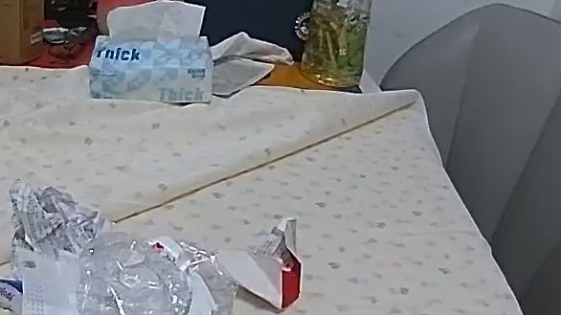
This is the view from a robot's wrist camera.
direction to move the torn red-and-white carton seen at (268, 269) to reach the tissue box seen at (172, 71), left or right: left
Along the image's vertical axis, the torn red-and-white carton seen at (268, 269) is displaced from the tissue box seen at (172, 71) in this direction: down.
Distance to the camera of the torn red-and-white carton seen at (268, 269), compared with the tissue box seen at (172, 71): closer.
